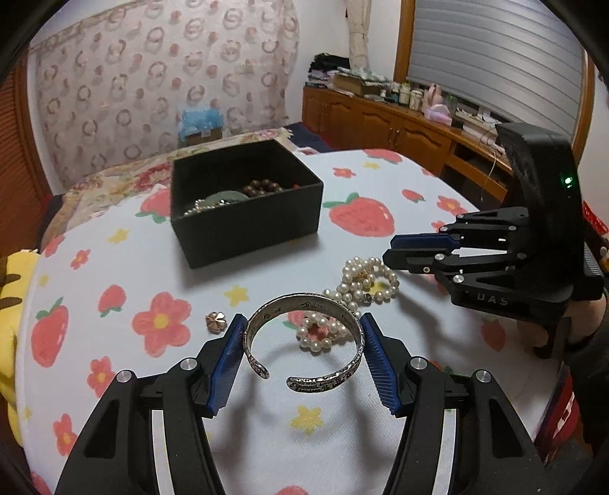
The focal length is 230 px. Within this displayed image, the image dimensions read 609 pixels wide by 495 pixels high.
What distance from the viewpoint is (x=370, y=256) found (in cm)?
21.4

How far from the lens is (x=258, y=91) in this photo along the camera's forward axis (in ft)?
5.319

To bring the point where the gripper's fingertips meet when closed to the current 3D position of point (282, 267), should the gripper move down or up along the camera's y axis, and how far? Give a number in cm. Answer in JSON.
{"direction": "up", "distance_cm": 2.8}

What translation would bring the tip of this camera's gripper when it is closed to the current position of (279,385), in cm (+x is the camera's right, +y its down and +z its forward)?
(-1.5, 4.5, 0.3)

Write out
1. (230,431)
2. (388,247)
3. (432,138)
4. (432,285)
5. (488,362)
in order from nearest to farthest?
(230,431), (488,362), (432,285), (388,247), (432,138)

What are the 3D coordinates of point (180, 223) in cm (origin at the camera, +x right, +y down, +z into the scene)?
(-9.0, -2.6, 15.3)

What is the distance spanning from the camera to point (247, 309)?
0.556 feet

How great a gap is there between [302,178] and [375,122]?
147.2cm

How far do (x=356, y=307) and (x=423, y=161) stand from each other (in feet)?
4.348

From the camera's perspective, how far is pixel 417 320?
16.9cm

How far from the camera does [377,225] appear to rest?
0.811 ft

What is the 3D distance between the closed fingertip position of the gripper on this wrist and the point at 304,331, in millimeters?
31

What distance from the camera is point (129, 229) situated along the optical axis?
223mm

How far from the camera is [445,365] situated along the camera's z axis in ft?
0.466

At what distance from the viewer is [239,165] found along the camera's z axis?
261 mm

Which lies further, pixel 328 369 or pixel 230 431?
pixel 328 369

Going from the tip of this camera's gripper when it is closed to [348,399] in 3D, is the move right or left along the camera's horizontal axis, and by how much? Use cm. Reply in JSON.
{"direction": "right", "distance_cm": 2.8}

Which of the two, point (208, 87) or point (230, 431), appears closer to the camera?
point (230, 431)

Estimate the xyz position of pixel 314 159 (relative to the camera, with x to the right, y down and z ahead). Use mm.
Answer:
(17, -160, 353)

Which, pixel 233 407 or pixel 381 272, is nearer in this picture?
pixel 233 407

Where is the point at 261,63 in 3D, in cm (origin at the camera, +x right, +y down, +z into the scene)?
(-35.8, -164.7, 144.0)

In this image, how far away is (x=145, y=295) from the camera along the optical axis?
0.168 metres

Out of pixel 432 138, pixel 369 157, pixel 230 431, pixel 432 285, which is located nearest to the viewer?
pixel 230 431

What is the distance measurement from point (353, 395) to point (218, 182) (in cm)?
26.1

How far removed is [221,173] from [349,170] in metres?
0.188

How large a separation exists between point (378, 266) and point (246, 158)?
19.7cm

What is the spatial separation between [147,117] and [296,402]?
2.098 metres
